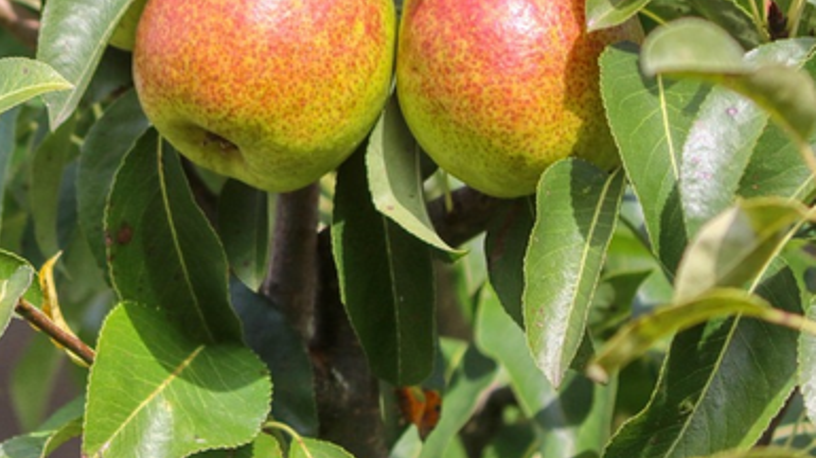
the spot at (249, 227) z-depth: 74 cm.
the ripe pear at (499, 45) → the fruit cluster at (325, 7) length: 5 cm.
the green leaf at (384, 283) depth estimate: 69 cm.
